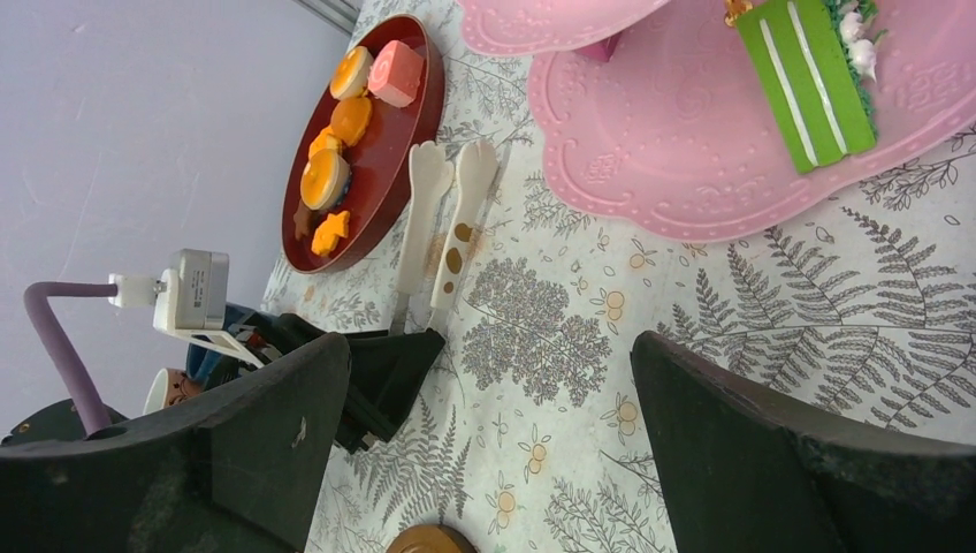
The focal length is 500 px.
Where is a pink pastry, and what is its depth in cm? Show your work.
Pixel: (397, 66)
Opposite edges: (383, 101), (410, 48)
Apparent size = √((410 - 383)² + (101 - 48)²) = 59 px
Physical size ≈ 5.8 cm
Depth = focal length × physical size / apparent size = 500 × 5.8 / 59 = 49.2 cm
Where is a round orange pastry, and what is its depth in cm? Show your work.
Pixel: (353, 110)
Opposite edges: (340, 138), (361, 97)
Apparent size = √((361 - 340)² + (138 - 97)²) = 46 px
Physical size ≈ 5.3 cm
Depth = focal length × physical size / apparent size = 500 × 5.3 / 46 = 57.6 cm
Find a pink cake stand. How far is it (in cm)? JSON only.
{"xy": [665, 156], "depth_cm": 27.1}
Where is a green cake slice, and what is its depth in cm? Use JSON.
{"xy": [787, 29], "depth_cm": 19.6}
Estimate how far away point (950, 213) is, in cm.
18.0
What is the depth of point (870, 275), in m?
0.192
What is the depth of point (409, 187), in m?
0.454
